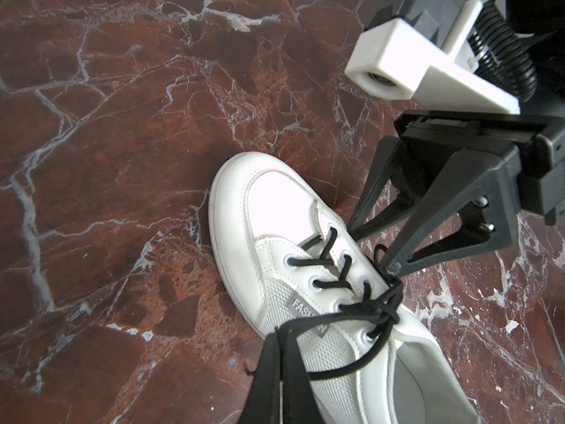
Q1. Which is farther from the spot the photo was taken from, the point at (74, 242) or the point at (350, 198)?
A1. the point at (350, 198)

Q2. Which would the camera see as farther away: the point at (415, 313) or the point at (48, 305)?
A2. the point at (415, 313)

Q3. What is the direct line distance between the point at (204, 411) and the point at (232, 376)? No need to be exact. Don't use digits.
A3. one inch

